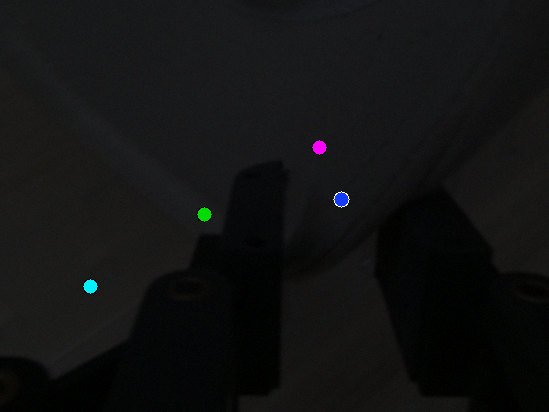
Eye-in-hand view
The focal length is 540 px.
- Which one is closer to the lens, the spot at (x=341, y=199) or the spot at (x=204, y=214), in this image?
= spot at (x=341, y=199)
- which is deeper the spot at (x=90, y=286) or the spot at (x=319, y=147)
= spot at (x=90, y=286)
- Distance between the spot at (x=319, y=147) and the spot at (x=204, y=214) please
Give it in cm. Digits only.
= 4.7
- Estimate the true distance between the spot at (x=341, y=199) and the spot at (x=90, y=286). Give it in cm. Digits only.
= 14.0
